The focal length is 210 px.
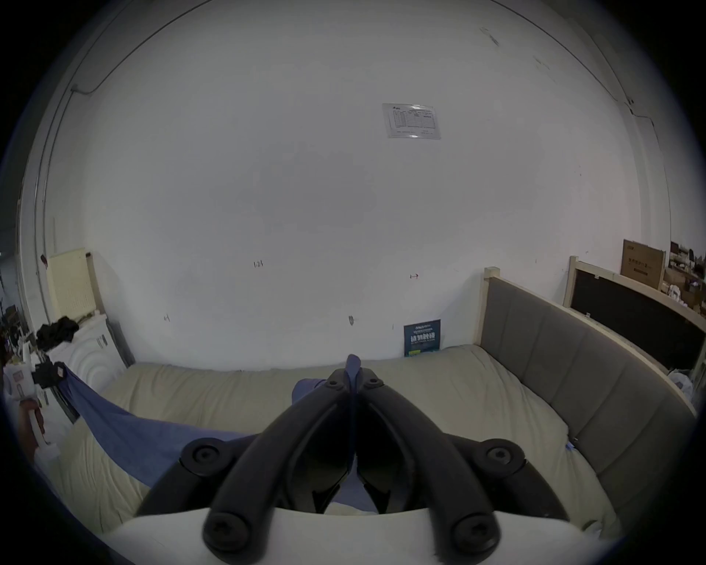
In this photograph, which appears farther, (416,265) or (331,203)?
(416,265)

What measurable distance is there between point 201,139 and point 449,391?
1.388m

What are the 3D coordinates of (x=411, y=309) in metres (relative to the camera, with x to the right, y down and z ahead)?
(0.248, 0.115, 0.859)

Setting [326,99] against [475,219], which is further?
[475,219]

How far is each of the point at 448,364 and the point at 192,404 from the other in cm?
104.8

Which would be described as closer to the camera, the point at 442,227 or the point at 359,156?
the point at 359,156

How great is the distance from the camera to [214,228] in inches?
28.23

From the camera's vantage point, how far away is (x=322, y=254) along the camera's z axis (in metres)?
0.777

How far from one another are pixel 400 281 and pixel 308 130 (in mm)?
697

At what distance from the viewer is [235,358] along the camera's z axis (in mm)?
880

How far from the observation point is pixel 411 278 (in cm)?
82.1

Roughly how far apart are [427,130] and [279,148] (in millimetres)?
586

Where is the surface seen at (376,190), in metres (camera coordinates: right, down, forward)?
(0.085, -0.341, 0.720)

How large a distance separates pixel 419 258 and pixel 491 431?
0.661 metres

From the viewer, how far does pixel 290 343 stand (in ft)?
2.856

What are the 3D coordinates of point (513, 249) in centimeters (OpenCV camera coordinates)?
(77.7, -15.9, 80.9)

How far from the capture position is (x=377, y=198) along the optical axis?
0.729 m

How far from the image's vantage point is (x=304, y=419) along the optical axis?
0.209 ft

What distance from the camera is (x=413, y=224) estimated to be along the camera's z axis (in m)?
0.763

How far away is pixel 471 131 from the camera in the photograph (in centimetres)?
65.4

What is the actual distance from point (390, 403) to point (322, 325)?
31.75 inches
